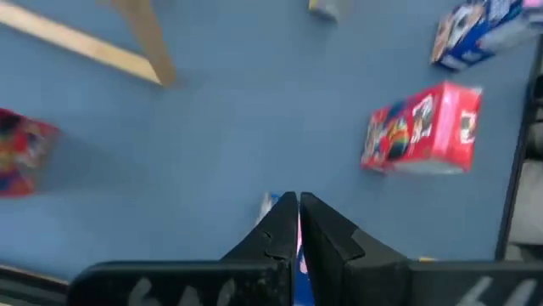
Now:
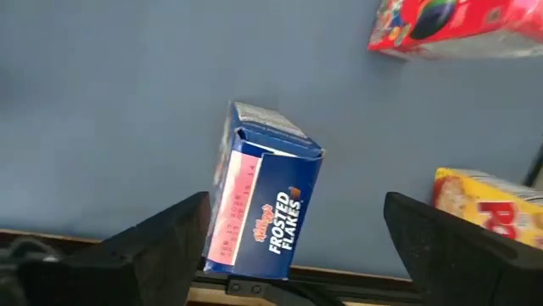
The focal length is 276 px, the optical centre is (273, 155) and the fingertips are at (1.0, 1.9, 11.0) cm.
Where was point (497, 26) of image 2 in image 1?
[429, 157]
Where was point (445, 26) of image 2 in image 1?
[405, 155]
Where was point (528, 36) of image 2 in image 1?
[448, 163]
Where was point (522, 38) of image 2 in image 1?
[446, 164]
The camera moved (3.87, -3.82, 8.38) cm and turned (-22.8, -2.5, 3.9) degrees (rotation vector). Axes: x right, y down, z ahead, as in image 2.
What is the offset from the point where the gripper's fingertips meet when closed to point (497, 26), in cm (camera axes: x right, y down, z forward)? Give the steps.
In image 1: (429, 157)
Lens distortion: small
Without the rotation = (429, 157) rotated by (22.8, 2.5, -3.9) degrees = (456, 27)
Disparity in x = 456 - 497 = -41 px
Pixels from centre = 456 - 273 = 183 px
Depth = (focal length · move right - pixels from centre · move ahead) / disparity = (276 · 3.87 - 183 · 8.38) / (-41) = (1068.12 - 1533.54) / (-41) = -465.42 / (-41) = 11.4 cm
Right of the camera = (x - centre x) · depth / focal length = (497 - 273) · 11.4 / 276 = 9.3 cm
Down from the camera = (y - centre y) · depth / focal length = (26 - 155) · 11.4 / 276 = -5.3 cm
From the fingertips = (right, down, depth) - fingertips = (9.3, -5.3, 11.4) - (1.0, 1.9, 11.0) = (8.3, -7.2, 0.4) cm
If I closed now, would that point be between the fingertips? no
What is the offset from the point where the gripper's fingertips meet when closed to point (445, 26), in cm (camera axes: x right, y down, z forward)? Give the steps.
In image 1: (405, 155)
Lens distortion: small
Without the rotation = (405, 155) rotated by (22.8, 2.5, -3.9) degrees = (429, 27)
Disparity in x = 429 - 445 = -16 px
Pixels from centre = 429 - 273 = 156 px
Depth = (focal length · move right - pixels from centre · move ahead) / disparity = (276 · 3.87 - 156 · 8.38) / (-16) = (1068.12 - 1307.28) / (-16) = -239.16 / (-16) = 14.9 cm
Right of the camera ≈ 9.4 cm
Down from the camera ≈ -7.1 cm
From the fingertips = (right, down, depth) - fingertips = (9.4, -7.1, 14.9) - (1.0, 1.9, 11.0) = (8.4, -9.0, 3.9) cm
If I closed now, would that point be between the fingertips? no
